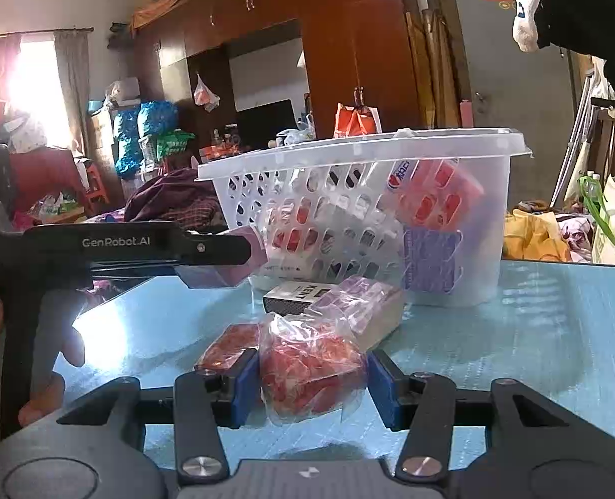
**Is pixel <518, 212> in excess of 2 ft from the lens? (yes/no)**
yes

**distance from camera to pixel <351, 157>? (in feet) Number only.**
0.8

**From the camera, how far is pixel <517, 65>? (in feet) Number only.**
6.8

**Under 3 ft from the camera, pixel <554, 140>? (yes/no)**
no

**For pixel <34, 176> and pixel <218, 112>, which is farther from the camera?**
pixel <218, 112>

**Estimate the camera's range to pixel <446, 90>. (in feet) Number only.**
7.8

